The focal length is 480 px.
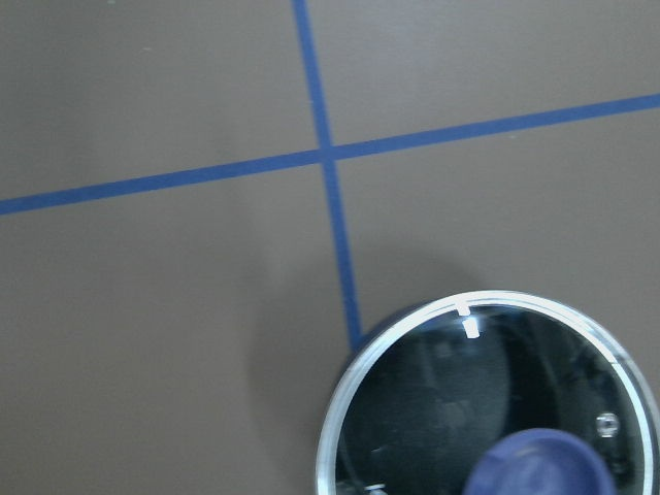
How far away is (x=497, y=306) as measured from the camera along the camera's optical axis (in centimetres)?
27.4

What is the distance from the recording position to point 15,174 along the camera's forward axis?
12.74 inches

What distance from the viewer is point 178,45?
334mm

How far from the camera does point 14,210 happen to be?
0.322 m

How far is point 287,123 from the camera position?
33.3 centimetres

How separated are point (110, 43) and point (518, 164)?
297 mm

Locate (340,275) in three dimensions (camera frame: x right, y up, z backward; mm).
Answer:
(7, -18, -326)

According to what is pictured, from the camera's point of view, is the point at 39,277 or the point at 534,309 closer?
the point at 534,309

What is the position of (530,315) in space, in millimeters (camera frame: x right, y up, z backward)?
(116, -38, -276)

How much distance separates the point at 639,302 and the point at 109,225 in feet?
1.209

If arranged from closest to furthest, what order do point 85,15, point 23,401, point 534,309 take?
point 534,309 → point 23,401 → point 85,15

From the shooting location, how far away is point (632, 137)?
342 mm

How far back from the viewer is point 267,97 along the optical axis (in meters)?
0.334

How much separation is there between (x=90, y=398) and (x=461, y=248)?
0.879ft

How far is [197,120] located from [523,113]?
0.229m

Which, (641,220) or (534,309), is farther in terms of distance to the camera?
(641,220)

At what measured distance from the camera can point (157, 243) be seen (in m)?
0.324

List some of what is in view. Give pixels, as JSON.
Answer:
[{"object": "lid", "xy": [464, 402]}]
